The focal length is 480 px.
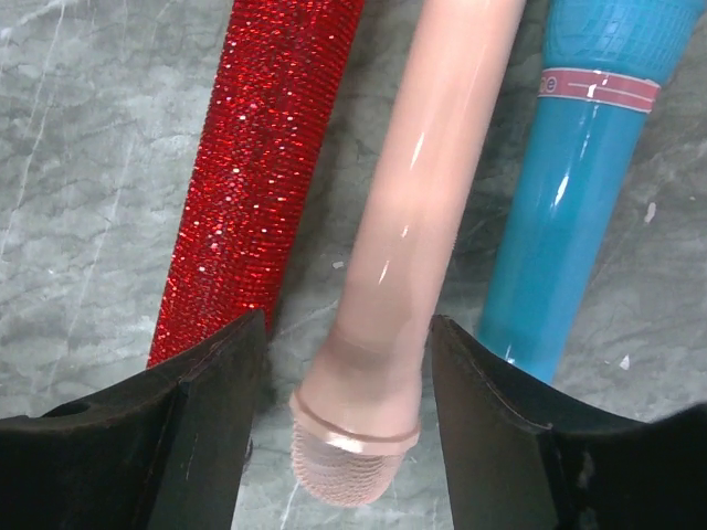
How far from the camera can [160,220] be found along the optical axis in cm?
19.0

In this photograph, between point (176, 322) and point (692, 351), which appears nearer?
point (176, 322)

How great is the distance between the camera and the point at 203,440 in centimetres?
9.5

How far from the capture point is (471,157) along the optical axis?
14.6 centimetres

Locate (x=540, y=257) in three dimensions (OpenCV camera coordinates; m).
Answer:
(0.065, -0.002, 0.165)

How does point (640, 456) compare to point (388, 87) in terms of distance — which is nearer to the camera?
point (640, 456)

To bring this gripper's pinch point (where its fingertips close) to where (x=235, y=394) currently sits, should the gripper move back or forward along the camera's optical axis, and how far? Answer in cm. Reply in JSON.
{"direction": "back", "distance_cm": 3.2}

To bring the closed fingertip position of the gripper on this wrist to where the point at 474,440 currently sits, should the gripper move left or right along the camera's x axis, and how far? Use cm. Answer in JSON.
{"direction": "right", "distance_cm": 2.4}

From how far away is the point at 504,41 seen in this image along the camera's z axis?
0.457 feet

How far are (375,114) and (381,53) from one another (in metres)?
0.022

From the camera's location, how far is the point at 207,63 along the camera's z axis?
17.6 cm

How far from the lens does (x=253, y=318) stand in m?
0.137

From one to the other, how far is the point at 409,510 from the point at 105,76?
0.225 meters

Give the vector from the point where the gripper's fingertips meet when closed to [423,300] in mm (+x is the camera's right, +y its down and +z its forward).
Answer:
(25, -7, 3)

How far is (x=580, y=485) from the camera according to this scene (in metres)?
0.051

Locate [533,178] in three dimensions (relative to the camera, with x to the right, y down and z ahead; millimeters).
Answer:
(62, -30, 164)

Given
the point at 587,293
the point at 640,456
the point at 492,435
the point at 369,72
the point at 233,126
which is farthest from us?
the point at 587,293

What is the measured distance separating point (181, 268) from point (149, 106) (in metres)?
0.067

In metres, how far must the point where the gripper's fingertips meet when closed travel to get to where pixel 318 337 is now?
0.057

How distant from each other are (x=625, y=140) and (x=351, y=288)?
10.1cm

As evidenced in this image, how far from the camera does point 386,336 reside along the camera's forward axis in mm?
153

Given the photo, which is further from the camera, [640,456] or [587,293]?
[587,293]

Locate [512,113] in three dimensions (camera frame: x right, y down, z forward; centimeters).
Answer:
(6.1, -5.8, 18.2)

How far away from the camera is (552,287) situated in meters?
0.166

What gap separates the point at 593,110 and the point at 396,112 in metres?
0.063

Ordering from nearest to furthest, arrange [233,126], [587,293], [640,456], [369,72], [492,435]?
[640,456] → [492,435] → [233,126] → [369,72] → [587,293]

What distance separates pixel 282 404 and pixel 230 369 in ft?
0.351
